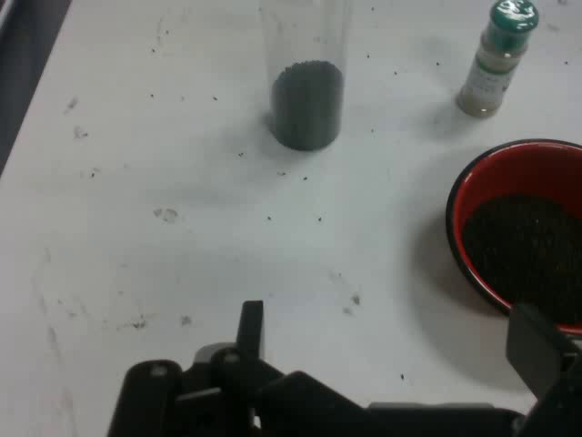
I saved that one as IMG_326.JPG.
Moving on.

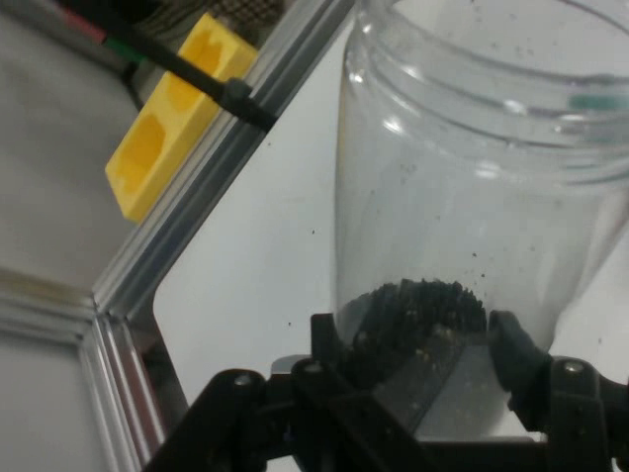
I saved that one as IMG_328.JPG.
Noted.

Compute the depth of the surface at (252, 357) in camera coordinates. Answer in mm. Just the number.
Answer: 578
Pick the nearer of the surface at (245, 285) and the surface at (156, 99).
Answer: surface at (245, 285)
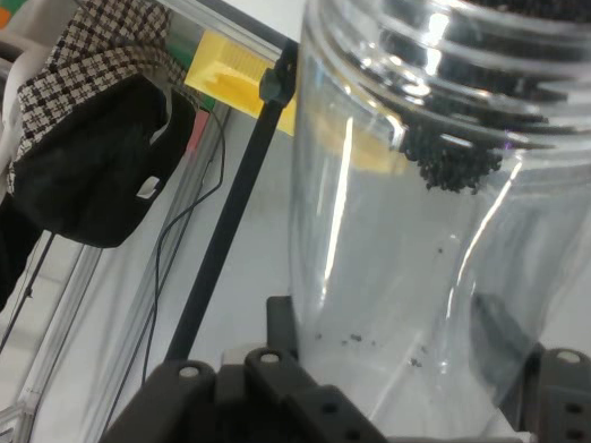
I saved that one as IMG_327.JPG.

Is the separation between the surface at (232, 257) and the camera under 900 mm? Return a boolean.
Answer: false
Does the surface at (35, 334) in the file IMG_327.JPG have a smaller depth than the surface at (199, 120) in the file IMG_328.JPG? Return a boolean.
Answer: false
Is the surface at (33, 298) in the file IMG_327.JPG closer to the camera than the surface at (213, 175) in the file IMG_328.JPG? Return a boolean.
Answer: false
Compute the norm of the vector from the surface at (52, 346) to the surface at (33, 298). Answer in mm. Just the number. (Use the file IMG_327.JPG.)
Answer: 291
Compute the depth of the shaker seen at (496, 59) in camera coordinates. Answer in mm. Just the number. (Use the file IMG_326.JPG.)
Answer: 452
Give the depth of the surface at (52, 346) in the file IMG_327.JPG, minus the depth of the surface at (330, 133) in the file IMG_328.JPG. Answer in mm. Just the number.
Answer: 2501
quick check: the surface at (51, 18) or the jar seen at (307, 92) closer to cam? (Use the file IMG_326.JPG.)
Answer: jar seen at (307, 92)
